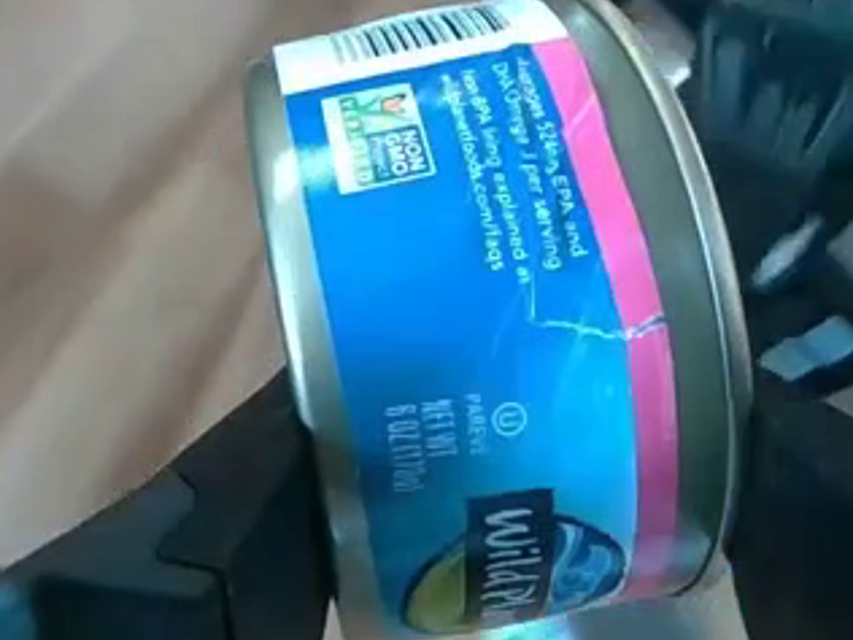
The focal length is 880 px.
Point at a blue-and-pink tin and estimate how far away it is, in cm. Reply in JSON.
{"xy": [492, 295], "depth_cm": 8.3}
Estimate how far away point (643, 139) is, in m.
0.09
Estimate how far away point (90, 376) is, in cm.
24.3
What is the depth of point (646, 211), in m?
0.09
